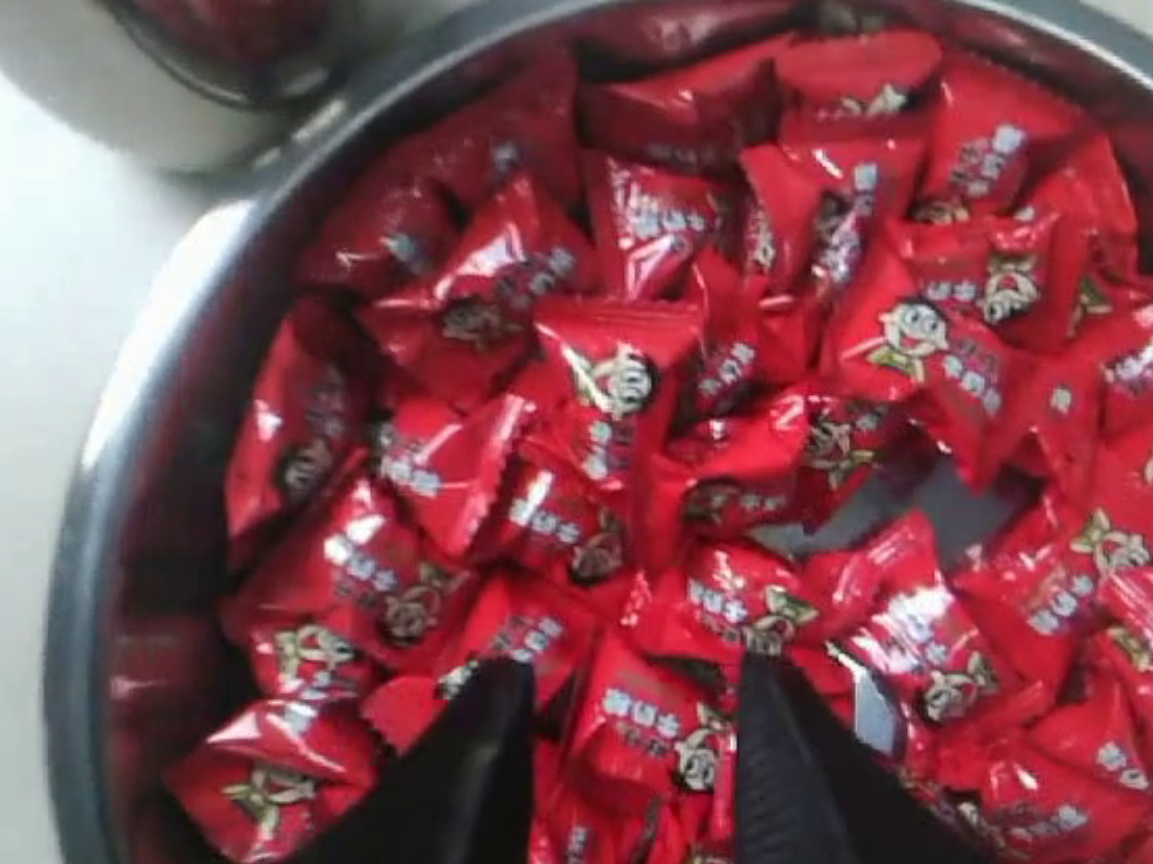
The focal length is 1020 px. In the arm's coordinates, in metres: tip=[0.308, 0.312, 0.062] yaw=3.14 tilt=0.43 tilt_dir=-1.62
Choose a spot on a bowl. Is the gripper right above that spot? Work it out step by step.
Bowl: pixel (144, 675)
Spot straight below the gripper: (625, 658)
Error right in the image ≈ -0.077 m
Error up in the image ≈ -0.001 m
Image right, in the arm's axes = (cos(yaw), sin(yaw)) = (cos(3.14), sin(3.14)) = (-1.000, 0.002)
Image up, in the arm's axes = (-sin(yaw), cos(yaw)) = (-0.002, -1.000)
Move = error right * image right + error up * image up = -0.077 * (-1.000, 0.002) + (-0.001) * (-0.002, -1.000) = (0.077, 0.001) m
Target = tip + move = (0.308, 0.312) + (0.077, 0.001) = (0.385, 0.313) m
Length of the move = sqrt(0.077^2 + 0.001^2) = 0.077 m
Lined up (within 0.02 m)? 0.077 >= 0.02, so no
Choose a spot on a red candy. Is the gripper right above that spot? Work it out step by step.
Red candy: pixel (454, 327)
Spot straight below the gripper: (625, 658)
Error right in the image ≈ -0.032 m
Error up in the image ≈ 0.058 m
Image right, in the arm's axes = (cos(yaw), sin(yaw)) = (cos(3.14), sin(3.14)) = (-1.000, 0.002)
Image up, in the arm's axes = (-sin(yaw), cos(yaw)) = (-0.002, -1.000)
Move = error right * image right + error up * image up = -0.032 * (-1.000, 0.002) + 0.058 * (-0.002, -1.000) = (0.032, -0.058) m
Target = tip + move = (0.308, 0.312) + (0.032, -0.058) = (0.340, 0.254) m
Length of the move = sqrt(0.032^2 + (-0.058)^2) = 0.066 m
Lined up (within 0.02 m)? 0.066 >= 0.02, so no
